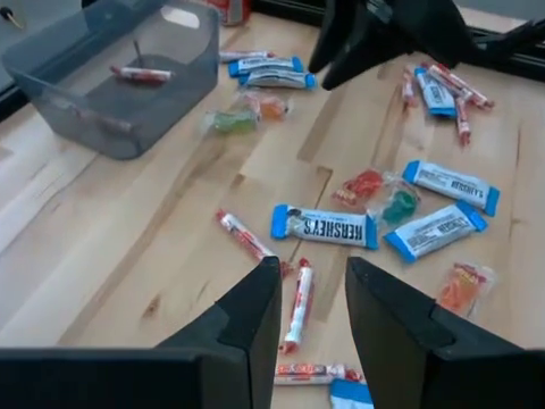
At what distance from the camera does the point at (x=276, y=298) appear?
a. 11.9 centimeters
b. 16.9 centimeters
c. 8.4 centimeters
c. 8.4 centimeters
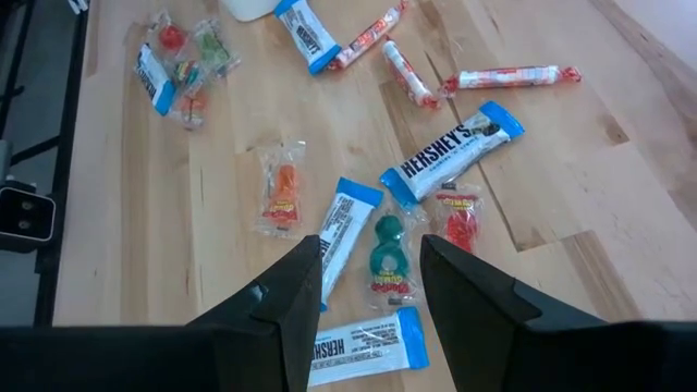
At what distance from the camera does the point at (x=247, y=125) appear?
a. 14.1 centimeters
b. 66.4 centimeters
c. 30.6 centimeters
c. 30.6 centimeters
